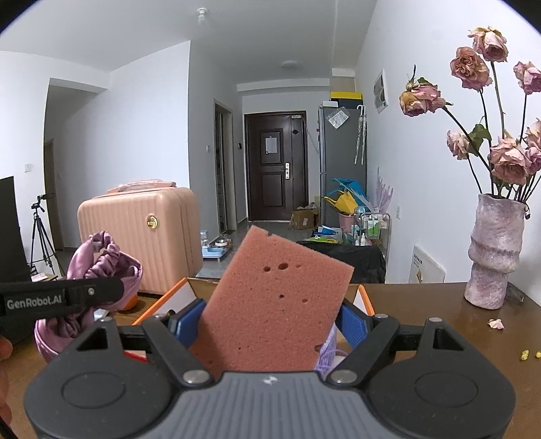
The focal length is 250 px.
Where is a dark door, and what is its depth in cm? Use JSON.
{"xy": [276, 172], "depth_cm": 456.9}
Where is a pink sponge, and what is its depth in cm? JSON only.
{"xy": [276, 297], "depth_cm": 12.5}
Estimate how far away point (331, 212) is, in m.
2.90
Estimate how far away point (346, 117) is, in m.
2.55
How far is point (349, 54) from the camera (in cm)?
238.8
